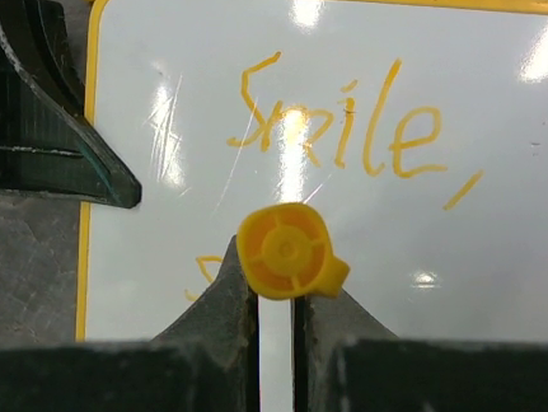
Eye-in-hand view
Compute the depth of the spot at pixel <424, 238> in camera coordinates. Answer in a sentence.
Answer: Its depth is about 20 centimetres.
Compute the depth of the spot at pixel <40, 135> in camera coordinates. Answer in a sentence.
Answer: Its depth is about 25 centimetres.
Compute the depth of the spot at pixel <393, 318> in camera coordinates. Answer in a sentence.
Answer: Its depth is about 21 centimetres.
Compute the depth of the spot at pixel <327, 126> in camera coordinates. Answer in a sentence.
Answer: Its depth is about 21 centimetres.
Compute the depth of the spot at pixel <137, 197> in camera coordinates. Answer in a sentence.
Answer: Its depth is about 25 centimetres.
